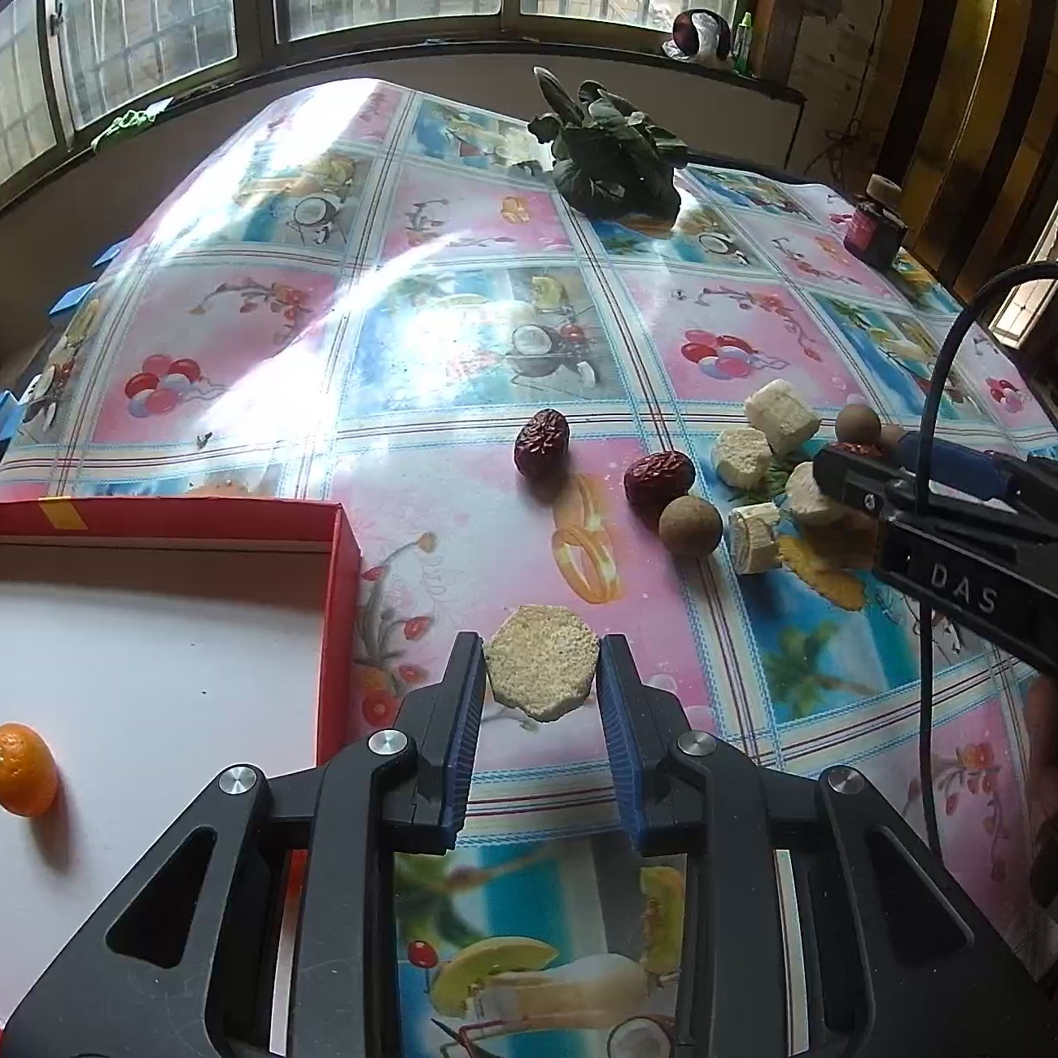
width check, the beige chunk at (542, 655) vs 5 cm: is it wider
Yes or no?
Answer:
no
